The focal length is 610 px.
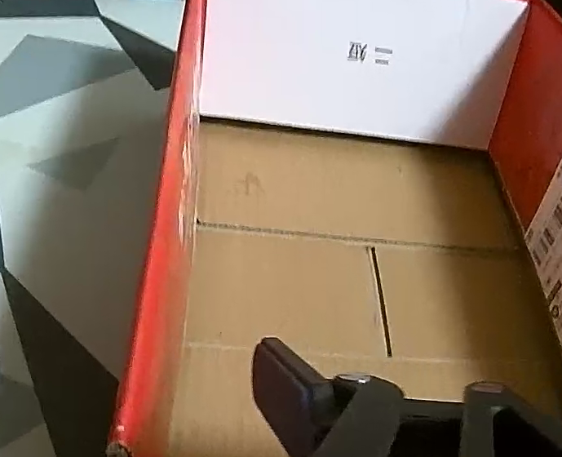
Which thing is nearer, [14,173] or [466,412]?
[466,412]

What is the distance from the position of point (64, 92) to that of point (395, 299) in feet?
0.894

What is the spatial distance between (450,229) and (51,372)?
24.4 cm

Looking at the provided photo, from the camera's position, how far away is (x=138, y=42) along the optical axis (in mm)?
478

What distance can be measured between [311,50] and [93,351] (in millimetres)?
225

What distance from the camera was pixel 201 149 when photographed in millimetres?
376

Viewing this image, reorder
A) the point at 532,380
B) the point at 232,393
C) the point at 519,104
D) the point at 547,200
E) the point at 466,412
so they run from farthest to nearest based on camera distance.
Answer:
the point at 519,104 → the point at 547,200 → the point at 532,380 → the point at 232,393 → the point at 466,412

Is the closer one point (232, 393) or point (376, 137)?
point (232, 393)

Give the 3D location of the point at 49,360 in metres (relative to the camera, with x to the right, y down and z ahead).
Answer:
(-0.104, 0.062, 0.257)

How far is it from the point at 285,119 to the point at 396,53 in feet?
0.283

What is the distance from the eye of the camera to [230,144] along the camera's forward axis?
385mm

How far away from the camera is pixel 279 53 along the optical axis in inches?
14.51

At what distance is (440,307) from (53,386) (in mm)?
201

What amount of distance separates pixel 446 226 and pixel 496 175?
74 mm

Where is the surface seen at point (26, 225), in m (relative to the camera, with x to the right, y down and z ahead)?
(-0.140, -0.001, 0.312)

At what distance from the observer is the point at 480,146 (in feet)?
1.380

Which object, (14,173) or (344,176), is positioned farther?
(344,176)

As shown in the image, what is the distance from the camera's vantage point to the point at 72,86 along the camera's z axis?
16.43 inches

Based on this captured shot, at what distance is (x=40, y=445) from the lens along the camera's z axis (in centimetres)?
22.8

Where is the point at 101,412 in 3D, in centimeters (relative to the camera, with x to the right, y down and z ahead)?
(-7.5, 8.1, 24.6)

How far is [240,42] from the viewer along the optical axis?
1.187 feet

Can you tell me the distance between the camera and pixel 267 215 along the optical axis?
1.137ft

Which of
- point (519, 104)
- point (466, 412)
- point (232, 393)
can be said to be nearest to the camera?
point (466, 412)
